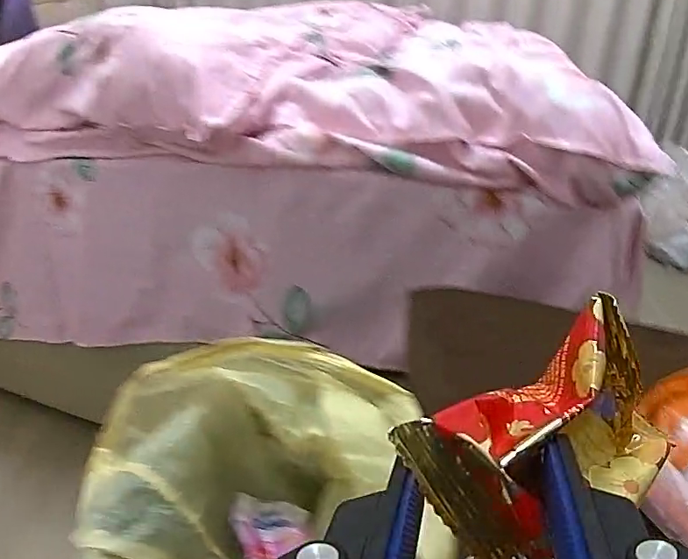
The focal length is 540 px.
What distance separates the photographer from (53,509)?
32.22 inches

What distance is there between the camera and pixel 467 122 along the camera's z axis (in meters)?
0.55

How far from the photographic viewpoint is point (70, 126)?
664 mm

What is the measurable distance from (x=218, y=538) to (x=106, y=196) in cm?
51.6

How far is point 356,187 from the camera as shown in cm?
59.3

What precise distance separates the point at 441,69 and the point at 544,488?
0.56 meters

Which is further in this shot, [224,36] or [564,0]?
[564,0]

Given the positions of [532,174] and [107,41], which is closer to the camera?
[532,174]

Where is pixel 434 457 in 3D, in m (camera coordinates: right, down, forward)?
(0.017, 0.035, 0.102)

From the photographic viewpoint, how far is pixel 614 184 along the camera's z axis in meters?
0.49

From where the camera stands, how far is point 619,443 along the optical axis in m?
0.13

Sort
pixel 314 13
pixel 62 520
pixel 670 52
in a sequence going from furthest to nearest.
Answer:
pixel 670 52 → pixel 314 13 → pixel 62 520

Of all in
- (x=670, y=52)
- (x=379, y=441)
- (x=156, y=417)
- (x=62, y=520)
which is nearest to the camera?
(x=379, y=441)

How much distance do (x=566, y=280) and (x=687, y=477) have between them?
1.079ft

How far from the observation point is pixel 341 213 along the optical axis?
61.1 cm

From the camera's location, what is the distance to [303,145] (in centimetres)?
58.8

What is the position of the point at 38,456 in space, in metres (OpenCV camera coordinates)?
(-0.637, 0.323, 0.916)

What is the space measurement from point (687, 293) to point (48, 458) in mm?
1893

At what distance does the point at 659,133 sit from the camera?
2002 millimetres

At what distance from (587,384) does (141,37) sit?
642mm

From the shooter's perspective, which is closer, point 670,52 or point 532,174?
point 532,174

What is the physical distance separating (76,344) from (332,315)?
48.0 centimetres

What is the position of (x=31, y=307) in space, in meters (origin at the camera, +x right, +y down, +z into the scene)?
(-0.558, 0.035, 0.832)
